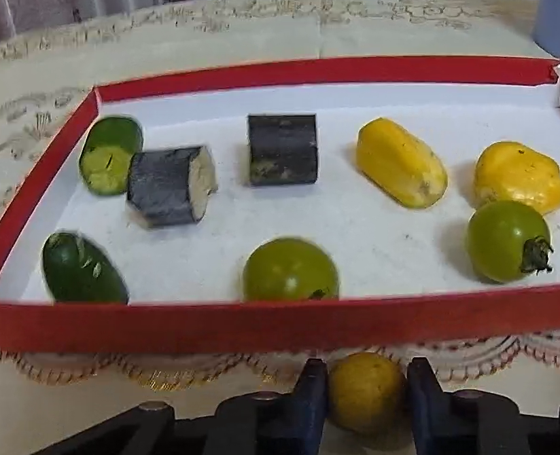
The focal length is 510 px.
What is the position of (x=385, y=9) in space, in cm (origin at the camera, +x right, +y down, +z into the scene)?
(10.4, -23.4, 49.8)

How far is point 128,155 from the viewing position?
0.852 ft

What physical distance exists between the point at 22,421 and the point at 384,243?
169 mm

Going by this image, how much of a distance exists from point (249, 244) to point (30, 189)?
0.117 metres

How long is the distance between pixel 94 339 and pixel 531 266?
0.548ft

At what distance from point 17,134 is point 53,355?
233 mm

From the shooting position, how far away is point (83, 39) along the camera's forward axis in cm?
51.3

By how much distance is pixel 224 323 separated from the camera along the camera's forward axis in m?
0.166

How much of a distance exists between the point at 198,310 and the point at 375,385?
0.208ft

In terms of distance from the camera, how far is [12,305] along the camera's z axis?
0.169 metres

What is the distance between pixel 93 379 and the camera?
181 millimetres

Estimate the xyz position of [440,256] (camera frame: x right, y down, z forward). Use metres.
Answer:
(0.069, 0.012, 0.211)

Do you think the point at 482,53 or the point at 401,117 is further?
the point at 482,53

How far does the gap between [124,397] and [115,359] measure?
18 millimetres

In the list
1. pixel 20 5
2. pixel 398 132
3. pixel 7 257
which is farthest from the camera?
pixel 20 5

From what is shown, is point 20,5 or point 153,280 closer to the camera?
point 153,280

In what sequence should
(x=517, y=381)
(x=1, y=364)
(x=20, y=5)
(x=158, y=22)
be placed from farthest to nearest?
(x=20, y=5) > (x=158, y=22) > (x=1, y=364) > (x=517, y=381)

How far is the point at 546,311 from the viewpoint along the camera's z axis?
6.21 inches

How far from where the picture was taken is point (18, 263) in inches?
8.59

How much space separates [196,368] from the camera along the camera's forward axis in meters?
0.181

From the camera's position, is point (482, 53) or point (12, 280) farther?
point (482, 53)

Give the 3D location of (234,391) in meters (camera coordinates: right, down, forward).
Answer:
(-0.017, 0.057, 0.173)

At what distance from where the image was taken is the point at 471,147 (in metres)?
0.271
